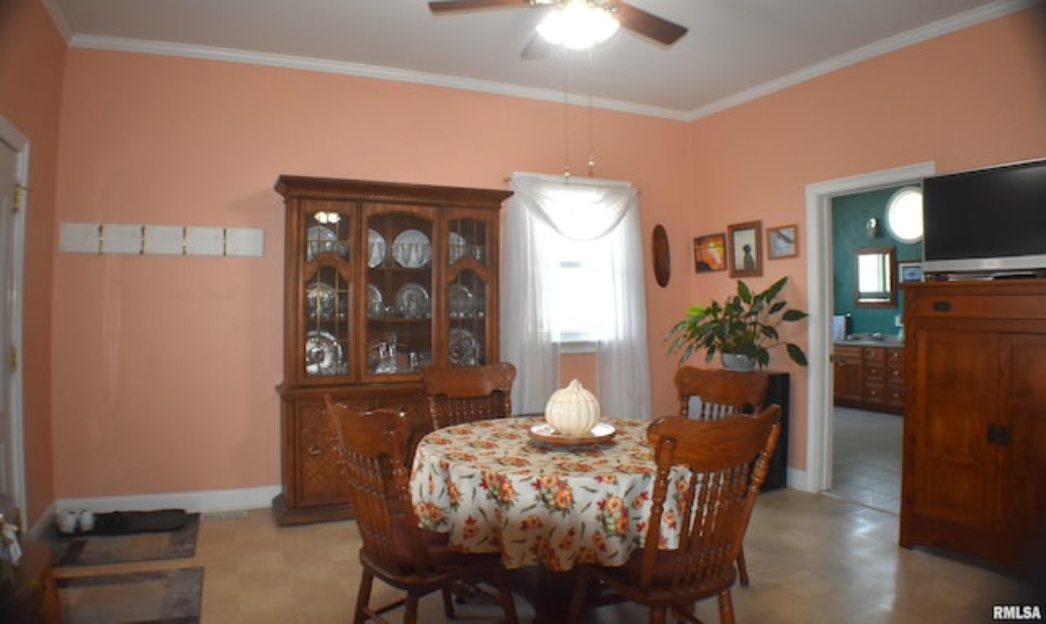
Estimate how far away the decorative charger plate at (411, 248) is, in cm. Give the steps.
Opposite edges: (391, 248), (431, 248)
Real size ≈ 23.5 cm
Size in the image = 431 - 391 = 40 px
Focal length ≈ 650 px
Depth = focal length × real size / size in the image = 650 × 23.5 / 40 = 381.9 cm
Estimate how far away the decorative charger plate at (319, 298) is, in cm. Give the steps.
Opposite edges: (321, 281), (321, 319)
Real size ≈ 21.0 cm
Size in the image = 319 - 281 = 38 px
Depth = focal length × real size / size in the image = 650 × 21.0 / 38 = 359.2 cm
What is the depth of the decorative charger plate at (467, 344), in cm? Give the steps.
Opposite edges: (464, 328), (464, 365)
Real size ≈ 22.3 cm
Size in the image = 365 - 328 = 37 px
Depth = focal length × real size / size in the image = 650 × 22.3 / 37 = 391.8 cm
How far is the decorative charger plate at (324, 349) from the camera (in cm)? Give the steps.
Opposite edges: (323, 330), (323, 375)
Real size ≈ 24.6 cm
Size in the image = 375 - 330 = 45 px
Depth = focal length × real size / size in the image = 650 × 24.6 / 45 = 355.3 cm
